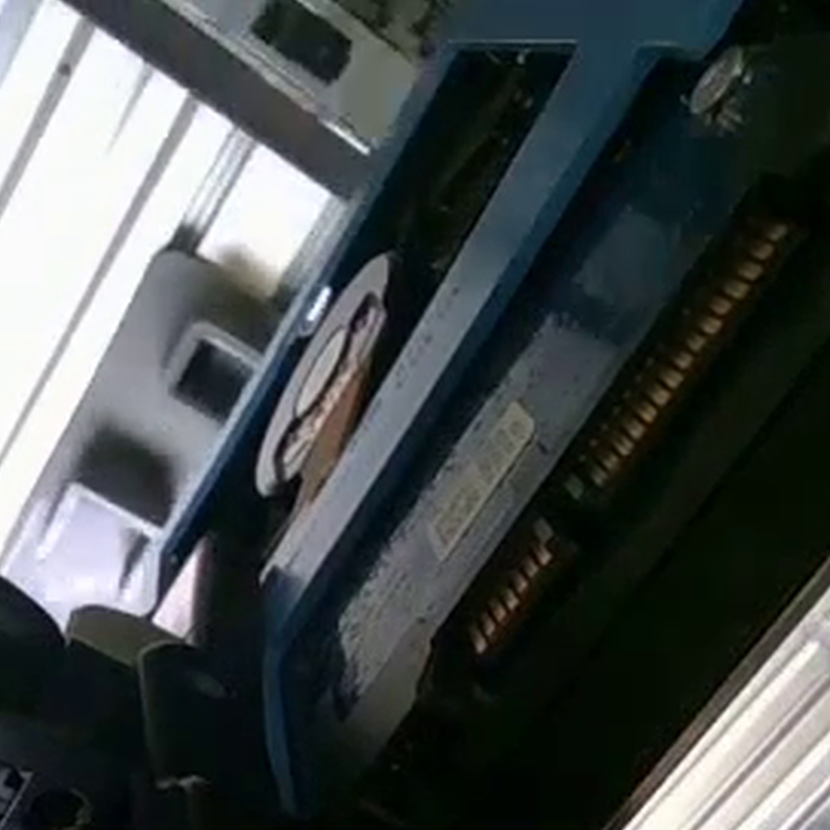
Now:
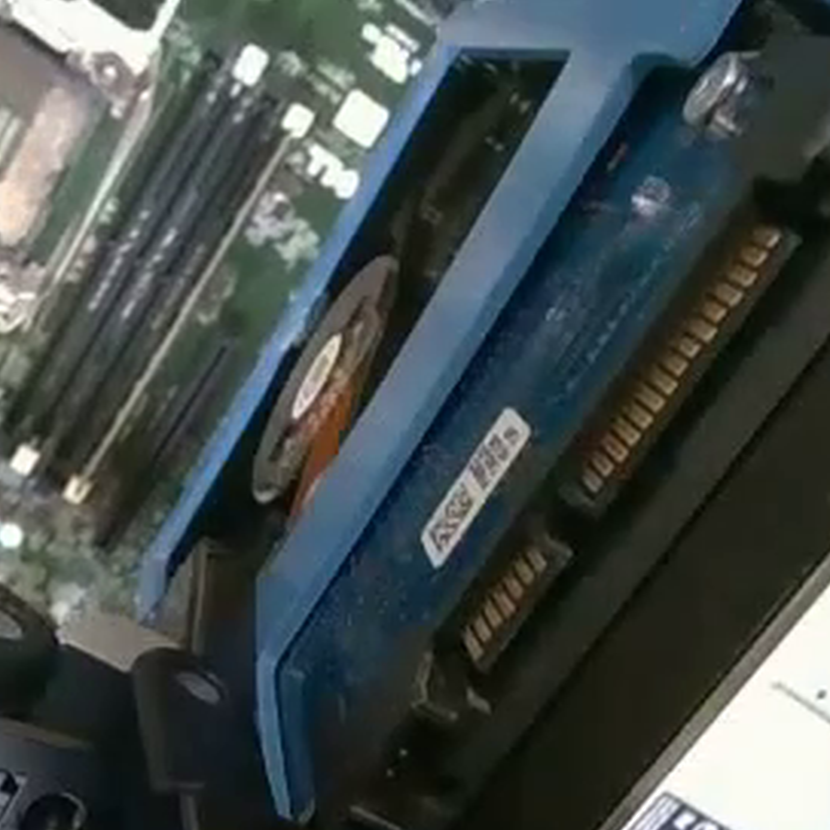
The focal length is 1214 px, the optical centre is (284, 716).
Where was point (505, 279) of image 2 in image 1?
moved
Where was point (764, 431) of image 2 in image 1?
moved
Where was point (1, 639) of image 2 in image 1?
on the gripper
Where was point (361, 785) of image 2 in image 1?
moved
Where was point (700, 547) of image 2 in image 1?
moved
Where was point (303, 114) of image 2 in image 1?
out of view
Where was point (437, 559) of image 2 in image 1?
moved
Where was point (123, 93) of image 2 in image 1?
out of view
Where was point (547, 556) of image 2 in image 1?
moved
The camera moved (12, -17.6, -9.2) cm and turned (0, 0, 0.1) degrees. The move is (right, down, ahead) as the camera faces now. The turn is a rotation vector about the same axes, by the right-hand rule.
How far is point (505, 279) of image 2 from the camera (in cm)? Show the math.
Same point in image 1: it moved, so can't triangulate
Depth ~ 12.6 cm
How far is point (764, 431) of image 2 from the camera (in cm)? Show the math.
Same point in image 1: it moved, so can't triangulate
Depth ~ 9.9 cm
